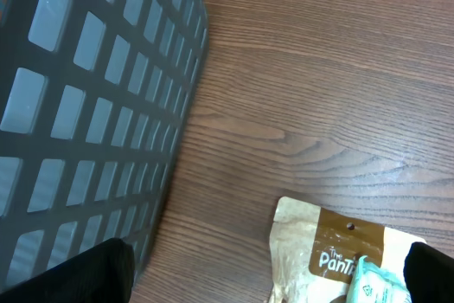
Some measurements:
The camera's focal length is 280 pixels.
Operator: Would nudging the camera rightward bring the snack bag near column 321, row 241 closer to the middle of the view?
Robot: yes
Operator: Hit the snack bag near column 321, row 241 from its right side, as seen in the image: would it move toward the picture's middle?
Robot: yes
